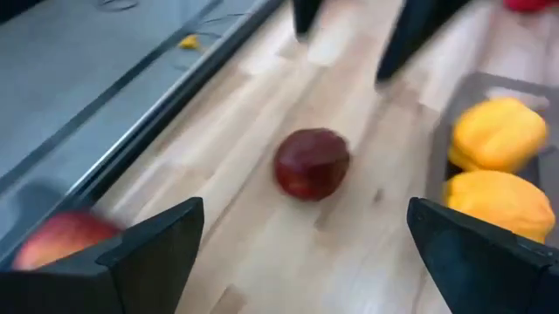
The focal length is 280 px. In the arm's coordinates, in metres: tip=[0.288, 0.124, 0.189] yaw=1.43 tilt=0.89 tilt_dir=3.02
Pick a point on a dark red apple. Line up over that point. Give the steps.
Dark red apple: at (313, 157)
Spot straight below the gripper: (298, 281)
Error right in the image: about 0.016 m
Error up in the image: about 0.105 m
Image right, in the arm's axes = (cos(yaw), sin(yaw)) = (cos(1.43), sin(1.43)) = (0.140, 0.990)
Image up, in the arm's axes = (-sin(yaw), cos(yaw)) = (-0.990, 0.140)
Move = error right * image right + error up * image up = 0.016 * (0.140, 0.990) + 0.105 * (-0.990, 0.140) = (-0.102, 0.031) m
Target = tip + move = (0.288, 0.124) + (-0.102, 0.031) = (0.186, 0.155) m
Distance to move = sqrt((-0.102)^2 + 0.031^2) = 0.107 m
Lined up before moving (within 0.02 m)? 0.107 >= 0.02, so no
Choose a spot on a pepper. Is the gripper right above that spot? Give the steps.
Pepper: at (490, 195)
Spot straight below the gripper: (298, 281)
Error right in the image: about 0.168 m
Error up in the image: about 0.058 m
Image right, in the arm's axes = (cos(yaw), sin(yaw)) = (cos(1.43), sin(1.43)) = (0.140, 0.990)
Image up, in the arm's axes = (-sin(yaw), cos(yaw)) = (-0.990, 0.140)
Move = error right * image right + error up * image up = 0.168 * (0.140, 0.990) + 0.058 * (-0.990, 0.140) = (-0.034, 0.174) m
Target = tip + move = (0.288, 0.124) + (-0.034, 0.174) = (0.254, 0.298) m
Distance to move = sqrt((-0.034)^2 + 0.174^2) = 0.177 m
Lined up (within 0.02 m)? 0.177 >= 0.02, so no
